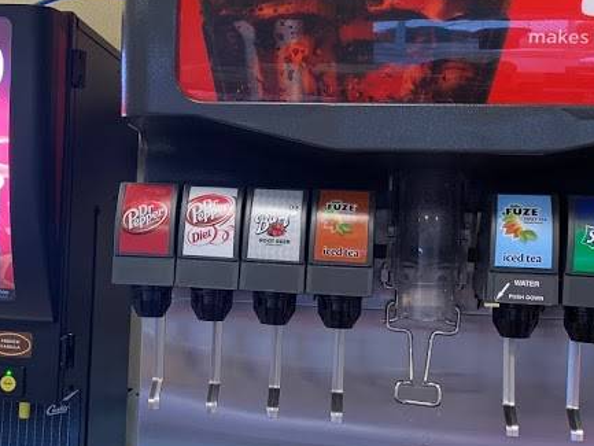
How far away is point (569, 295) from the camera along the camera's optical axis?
3.42 ft

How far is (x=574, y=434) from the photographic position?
3.72 ft

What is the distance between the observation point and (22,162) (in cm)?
117

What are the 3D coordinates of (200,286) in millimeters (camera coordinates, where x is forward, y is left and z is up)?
(1053, 99, -65)

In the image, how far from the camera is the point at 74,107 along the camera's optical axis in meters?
1.26

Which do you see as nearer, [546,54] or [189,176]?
[546,54]

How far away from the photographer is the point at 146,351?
1.21 meters

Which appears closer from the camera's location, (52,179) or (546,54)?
(546,54)

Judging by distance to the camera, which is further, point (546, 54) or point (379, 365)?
point (379, 365)

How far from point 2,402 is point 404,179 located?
1.88 feet

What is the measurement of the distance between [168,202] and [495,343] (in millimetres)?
425

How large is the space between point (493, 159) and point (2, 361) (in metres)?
0.61

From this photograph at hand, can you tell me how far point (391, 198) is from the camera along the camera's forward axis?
1.17m

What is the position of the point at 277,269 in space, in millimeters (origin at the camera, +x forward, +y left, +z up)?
(1056, 21, -48)

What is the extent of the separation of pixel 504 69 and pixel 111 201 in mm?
652

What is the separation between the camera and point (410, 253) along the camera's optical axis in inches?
45.2

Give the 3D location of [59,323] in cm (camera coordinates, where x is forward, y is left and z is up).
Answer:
(122, 29, -12)

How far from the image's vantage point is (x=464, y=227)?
3.86ft

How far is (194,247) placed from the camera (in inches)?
41.7

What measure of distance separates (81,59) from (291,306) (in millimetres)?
426

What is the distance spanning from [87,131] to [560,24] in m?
0.60
